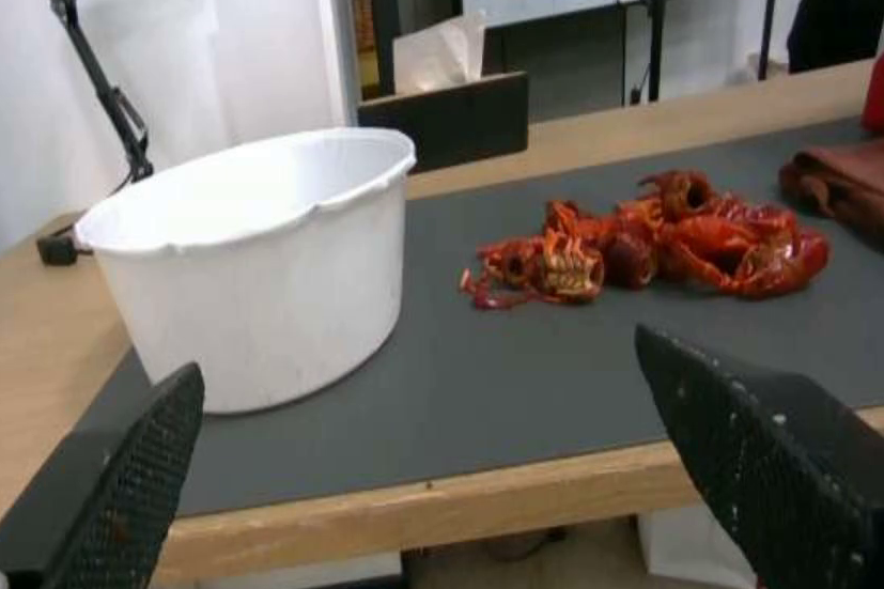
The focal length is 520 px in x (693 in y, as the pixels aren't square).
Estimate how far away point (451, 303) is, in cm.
38.7
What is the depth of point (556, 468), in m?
0.247
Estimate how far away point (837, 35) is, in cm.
144.7
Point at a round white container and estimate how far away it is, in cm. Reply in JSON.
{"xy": [257, 258], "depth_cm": 27.2}
